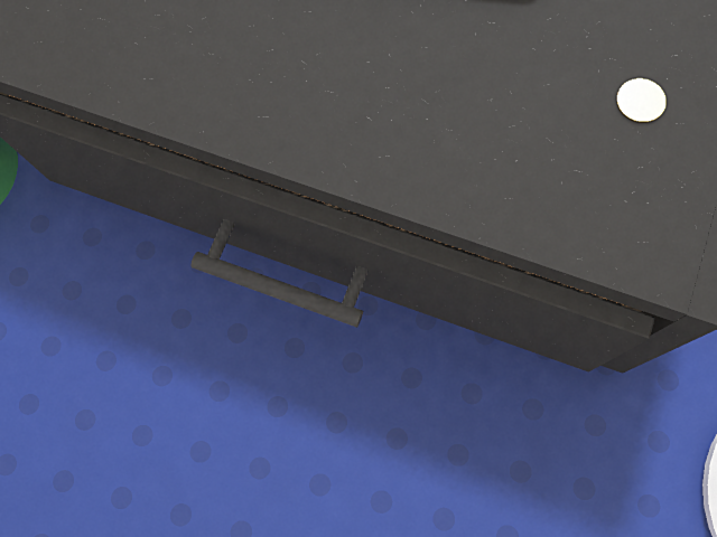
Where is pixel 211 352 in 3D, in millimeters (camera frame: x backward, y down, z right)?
(-526, 60, -104)

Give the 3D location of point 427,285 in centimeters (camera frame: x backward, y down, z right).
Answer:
(-43.9, 1.0, 4.1)

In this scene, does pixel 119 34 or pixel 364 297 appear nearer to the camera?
pixel 119 34

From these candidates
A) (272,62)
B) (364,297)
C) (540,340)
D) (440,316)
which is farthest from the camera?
(364,297)

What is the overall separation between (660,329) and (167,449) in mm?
326

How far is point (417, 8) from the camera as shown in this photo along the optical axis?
1.359 feet

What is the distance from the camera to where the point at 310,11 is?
416 mm

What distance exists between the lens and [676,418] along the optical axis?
1.646ft

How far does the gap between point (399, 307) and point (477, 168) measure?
0.550 feet

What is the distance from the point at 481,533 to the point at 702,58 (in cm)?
31.7

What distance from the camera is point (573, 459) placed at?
497 mm

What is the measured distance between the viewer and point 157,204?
0.493 meters

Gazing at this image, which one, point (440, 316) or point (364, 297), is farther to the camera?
point (364, 297)

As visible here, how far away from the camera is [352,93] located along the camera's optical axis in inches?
15.80

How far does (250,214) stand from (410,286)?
0.349 ft

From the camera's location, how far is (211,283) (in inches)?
21.28

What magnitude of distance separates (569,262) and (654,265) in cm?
4.2

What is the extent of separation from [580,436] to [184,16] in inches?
14.39

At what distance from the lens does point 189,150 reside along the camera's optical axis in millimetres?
403

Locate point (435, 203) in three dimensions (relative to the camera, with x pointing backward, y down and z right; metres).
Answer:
(-0.382, -0.034, 0.039)

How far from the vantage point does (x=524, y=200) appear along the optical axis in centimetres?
38.1

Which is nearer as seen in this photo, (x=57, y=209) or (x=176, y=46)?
(x=176, y=46)

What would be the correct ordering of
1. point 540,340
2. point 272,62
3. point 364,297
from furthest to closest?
point 364,297 > point 540,340 > point 272,62
